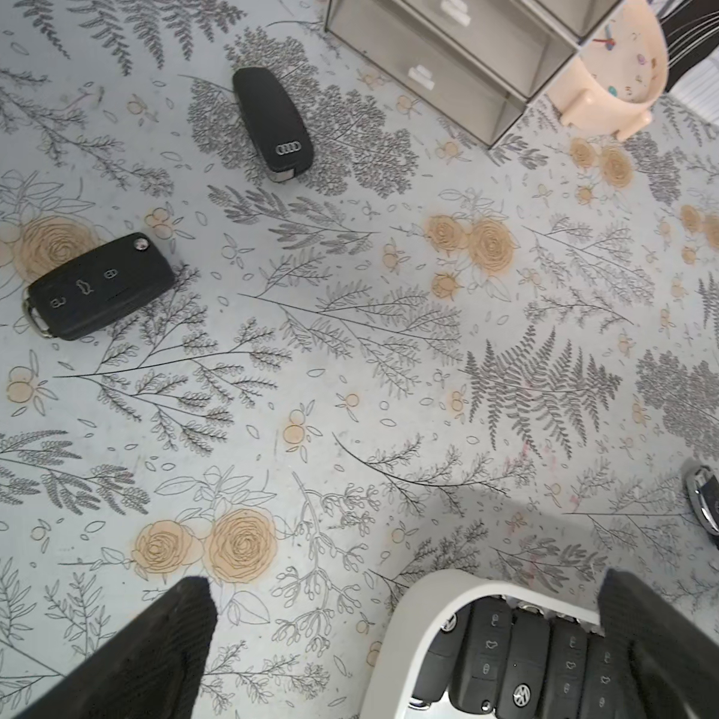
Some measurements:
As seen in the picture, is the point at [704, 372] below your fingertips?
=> no
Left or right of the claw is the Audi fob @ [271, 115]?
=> left
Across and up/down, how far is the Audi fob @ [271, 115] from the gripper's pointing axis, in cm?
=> left: 8.0 / up: 10.3
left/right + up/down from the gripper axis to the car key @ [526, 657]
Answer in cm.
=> right: 8.6 / down: 20.3
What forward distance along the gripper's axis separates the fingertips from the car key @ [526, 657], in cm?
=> 9.7
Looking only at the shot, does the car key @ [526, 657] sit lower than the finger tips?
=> yes
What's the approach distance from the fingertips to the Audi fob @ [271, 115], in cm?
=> 22.7
